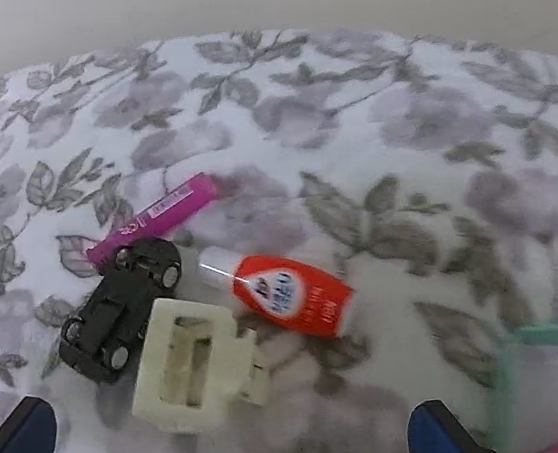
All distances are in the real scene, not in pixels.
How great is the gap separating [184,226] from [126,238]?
3.2cm

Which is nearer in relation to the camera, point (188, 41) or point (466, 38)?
point (466, 38)

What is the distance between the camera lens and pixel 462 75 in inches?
10.38

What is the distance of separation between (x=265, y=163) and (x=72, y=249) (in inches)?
4.92

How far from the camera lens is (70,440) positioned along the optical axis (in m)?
0.165

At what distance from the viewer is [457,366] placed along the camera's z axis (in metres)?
0.161

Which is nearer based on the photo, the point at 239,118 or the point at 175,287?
the point at 175,287

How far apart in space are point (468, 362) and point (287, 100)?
19.3 cm

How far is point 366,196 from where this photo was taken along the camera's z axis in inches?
8.57

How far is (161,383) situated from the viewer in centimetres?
14.9

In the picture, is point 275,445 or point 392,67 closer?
point 275,445

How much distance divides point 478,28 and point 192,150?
25.6cm

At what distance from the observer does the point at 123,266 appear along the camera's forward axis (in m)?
0.193

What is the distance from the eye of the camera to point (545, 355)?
0.481 feet

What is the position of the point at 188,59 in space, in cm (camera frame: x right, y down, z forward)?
(-7.0, -13.9, 32.6)

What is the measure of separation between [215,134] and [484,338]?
194mm

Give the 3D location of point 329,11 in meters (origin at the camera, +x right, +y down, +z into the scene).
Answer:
(0.047, -0.183, 0.326)

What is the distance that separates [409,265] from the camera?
0.627 feet

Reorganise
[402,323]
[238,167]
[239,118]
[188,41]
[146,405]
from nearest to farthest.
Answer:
[146,405] → [402,323] → [238,167] → [239,118] → [188,41]

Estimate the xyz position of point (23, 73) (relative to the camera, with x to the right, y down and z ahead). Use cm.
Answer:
(-28.4, -18.6, 40.2)

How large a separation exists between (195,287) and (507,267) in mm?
152

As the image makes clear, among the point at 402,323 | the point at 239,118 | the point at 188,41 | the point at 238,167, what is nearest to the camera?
the point at 402,323

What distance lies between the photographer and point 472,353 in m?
0.163
